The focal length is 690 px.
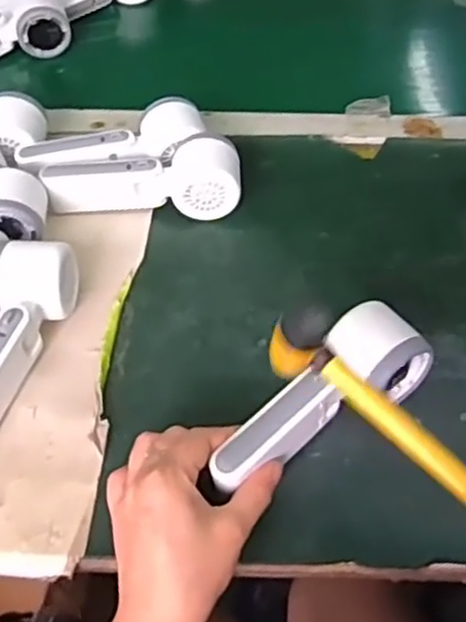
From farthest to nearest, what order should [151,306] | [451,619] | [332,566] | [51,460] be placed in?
[451,619], [151,306], [51,460], [332,566]

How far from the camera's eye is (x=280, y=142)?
650 mm

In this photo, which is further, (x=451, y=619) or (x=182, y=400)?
(x=451, y=619)

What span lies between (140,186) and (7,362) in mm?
197

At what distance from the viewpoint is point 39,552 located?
0.43m

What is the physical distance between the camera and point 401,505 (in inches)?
17.41

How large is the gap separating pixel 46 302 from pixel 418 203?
0.34 m

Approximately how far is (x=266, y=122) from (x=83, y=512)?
1.380 feet

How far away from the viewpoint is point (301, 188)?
2.052ft

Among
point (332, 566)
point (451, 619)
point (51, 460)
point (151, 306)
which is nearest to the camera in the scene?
point (332, 566)

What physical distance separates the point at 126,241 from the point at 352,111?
274 millimetres

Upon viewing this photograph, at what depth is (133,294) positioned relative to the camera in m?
0.55

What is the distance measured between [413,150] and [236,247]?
208 mm

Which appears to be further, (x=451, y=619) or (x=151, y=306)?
(x=451, y=619)

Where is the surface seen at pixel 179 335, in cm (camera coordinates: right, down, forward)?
(-3.9, 1.6, 52.6)

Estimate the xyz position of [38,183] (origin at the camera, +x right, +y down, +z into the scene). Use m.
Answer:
(-0.160, -0.108, 0.575)

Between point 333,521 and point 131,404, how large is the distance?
0.518ft

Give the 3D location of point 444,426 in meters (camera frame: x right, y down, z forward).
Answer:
(0.147, 0.078, 0.476)

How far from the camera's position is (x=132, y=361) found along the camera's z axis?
0.51 meters

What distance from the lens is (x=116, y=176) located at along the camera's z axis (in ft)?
1.94

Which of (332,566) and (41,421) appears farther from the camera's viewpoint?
(41,421)

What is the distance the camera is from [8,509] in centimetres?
44.6

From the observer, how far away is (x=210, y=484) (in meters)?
0.41
